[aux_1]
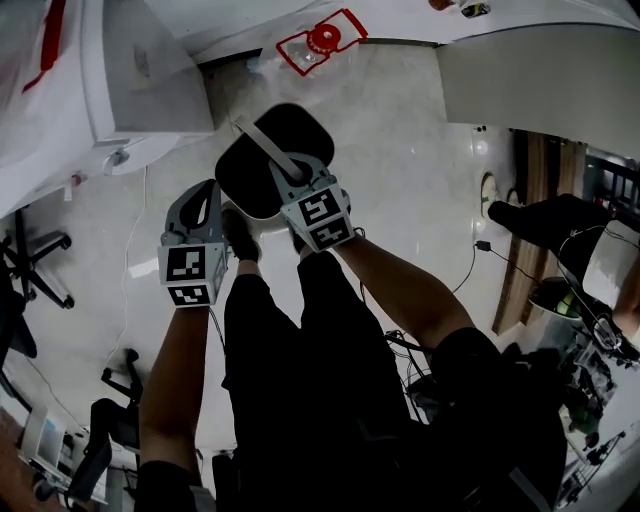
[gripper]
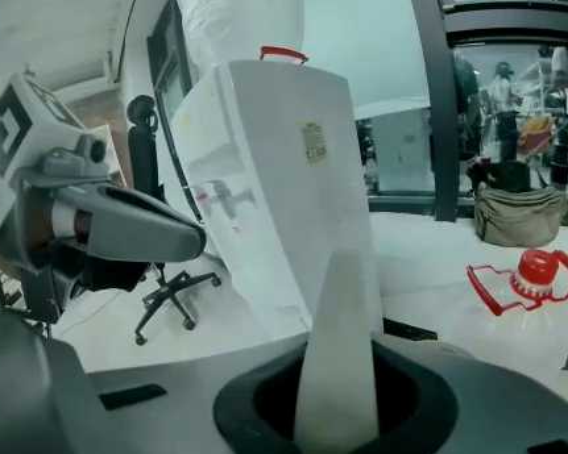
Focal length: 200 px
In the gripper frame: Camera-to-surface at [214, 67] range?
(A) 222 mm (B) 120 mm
A
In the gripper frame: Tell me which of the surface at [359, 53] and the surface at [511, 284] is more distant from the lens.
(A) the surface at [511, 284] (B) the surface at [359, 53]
B
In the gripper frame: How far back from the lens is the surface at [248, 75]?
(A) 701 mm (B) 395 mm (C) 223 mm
C
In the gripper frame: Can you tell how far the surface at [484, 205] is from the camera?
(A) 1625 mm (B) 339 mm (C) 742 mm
B
